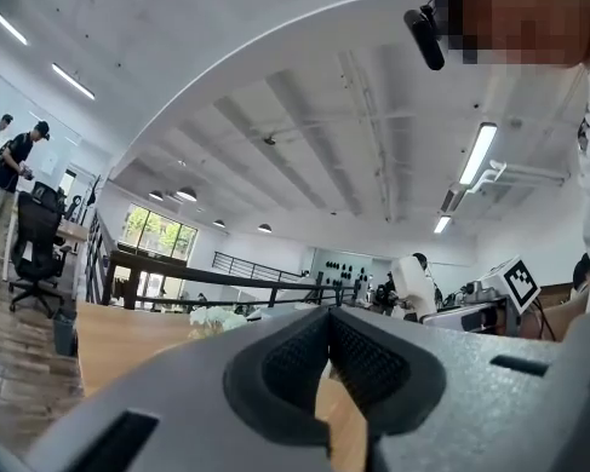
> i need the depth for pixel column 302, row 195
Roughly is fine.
6.2 m
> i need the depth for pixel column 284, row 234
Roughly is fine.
7.0 m
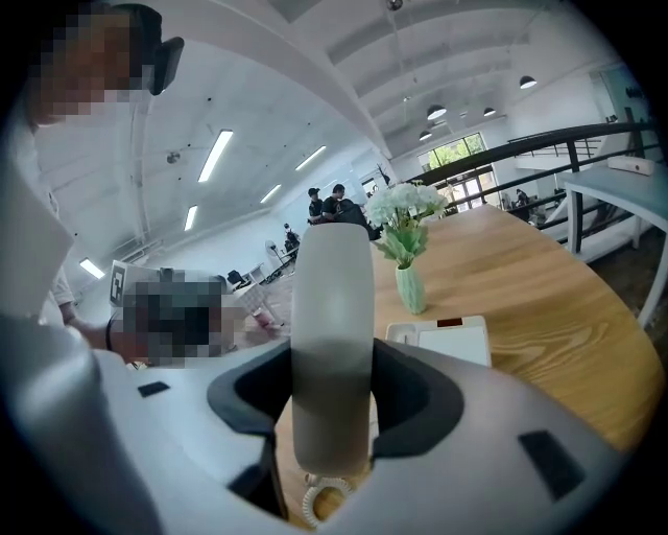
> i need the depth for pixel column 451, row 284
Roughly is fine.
0.4 m
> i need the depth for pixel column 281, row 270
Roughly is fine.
6.7 m
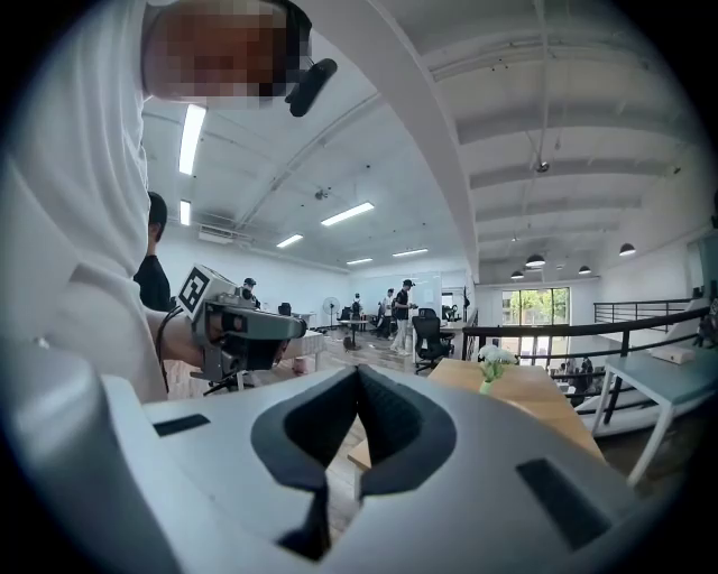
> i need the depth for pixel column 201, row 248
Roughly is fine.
4.0 m
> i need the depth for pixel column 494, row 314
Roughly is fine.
6.1 m
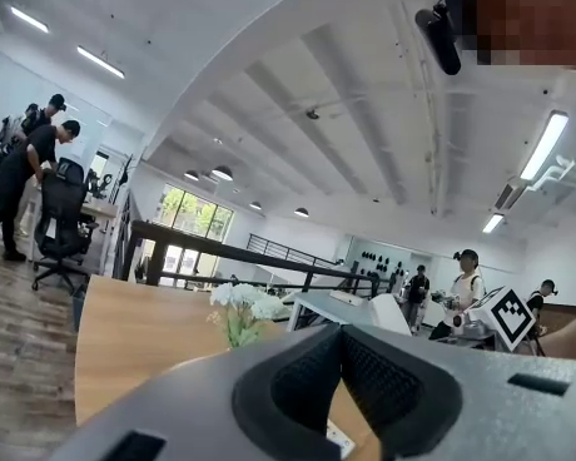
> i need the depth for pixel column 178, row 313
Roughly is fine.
0.7 m
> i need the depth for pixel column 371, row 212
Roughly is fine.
5.7 m
